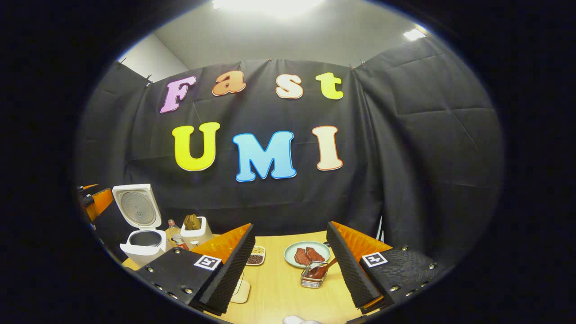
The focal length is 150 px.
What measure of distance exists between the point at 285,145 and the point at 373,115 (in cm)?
63.8

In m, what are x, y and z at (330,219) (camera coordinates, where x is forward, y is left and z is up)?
(0.866, -0.269, -0.403)

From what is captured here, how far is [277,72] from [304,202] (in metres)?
1.022

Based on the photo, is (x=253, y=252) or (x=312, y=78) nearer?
(x=253, y=252)

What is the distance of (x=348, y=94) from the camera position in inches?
34.98

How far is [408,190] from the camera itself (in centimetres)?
59.5

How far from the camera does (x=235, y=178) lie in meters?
0.778

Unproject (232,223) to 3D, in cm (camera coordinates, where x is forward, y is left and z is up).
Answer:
(77.0, 34.5, -40.5)

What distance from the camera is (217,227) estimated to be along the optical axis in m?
0.745

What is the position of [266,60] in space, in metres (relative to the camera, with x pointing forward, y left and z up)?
(0.815, 0.173, 0.910)

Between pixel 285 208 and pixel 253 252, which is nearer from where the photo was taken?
pixel 253 252

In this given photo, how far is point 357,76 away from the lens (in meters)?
0.879

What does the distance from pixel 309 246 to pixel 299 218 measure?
265 millimetres

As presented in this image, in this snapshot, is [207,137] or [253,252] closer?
[253,252]

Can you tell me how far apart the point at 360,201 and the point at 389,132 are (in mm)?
549

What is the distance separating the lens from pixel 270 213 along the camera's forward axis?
0.817 m

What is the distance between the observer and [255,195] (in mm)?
801

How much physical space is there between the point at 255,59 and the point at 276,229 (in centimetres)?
139.7

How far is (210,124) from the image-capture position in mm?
736

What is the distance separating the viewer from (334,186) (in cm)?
86.6

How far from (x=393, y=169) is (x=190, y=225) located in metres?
1.120
